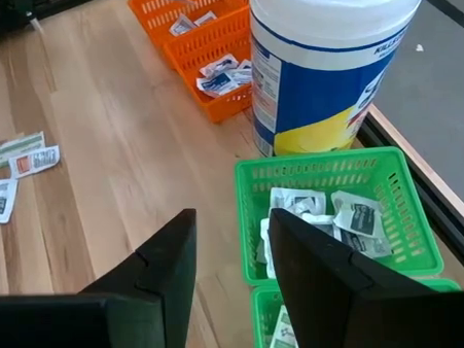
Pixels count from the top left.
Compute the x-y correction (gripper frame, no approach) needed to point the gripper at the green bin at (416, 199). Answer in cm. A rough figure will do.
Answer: Move the gripper 16 cm right and 7 cm down.
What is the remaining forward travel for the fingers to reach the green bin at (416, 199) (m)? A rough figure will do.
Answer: It's 0.15 m.
